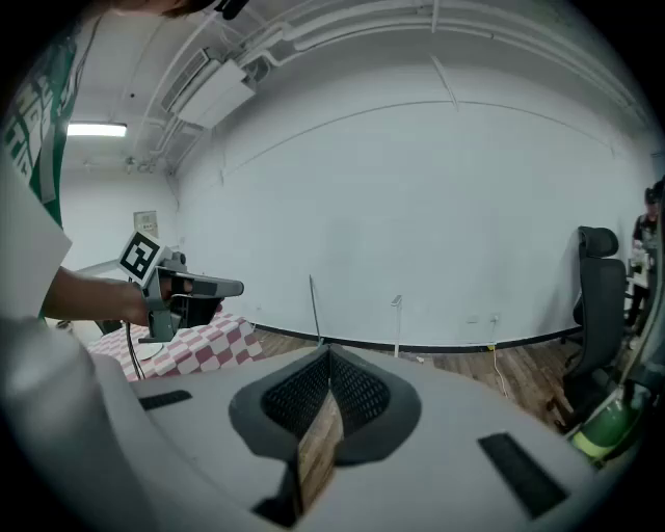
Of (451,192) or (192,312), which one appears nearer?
(192,312)

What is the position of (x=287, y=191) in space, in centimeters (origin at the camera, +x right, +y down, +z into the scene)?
(-42.4, -71.8, 136.5)

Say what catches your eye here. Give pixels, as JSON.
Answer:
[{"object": "thin post", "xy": [397, 323]}]

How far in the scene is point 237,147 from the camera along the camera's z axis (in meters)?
1.465

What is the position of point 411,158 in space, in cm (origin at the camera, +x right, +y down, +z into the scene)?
(58.2, -80.3, 94.3)

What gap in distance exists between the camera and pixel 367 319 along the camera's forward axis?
4.480ft

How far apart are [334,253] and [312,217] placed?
1.205ft

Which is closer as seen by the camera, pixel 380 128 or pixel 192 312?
pixel 192 312

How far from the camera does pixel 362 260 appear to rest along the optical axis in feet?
4.153

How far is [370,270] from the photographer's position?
4.133ft

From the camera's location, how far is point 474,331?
3.358 ft

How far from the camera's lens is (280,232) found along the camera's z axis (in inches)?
58.76

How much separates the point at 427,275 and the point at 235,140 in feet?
8.452

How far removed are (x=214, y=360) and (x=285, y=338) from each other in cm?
125.5

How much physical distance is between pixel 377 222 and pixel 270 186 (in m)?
1.108

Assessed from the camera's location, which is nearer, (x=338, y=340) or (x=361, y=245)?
(x=361, y=245)

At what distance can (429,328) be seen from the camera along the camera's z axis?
117.4cm

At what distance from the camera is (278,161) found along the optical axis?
52.16 inches
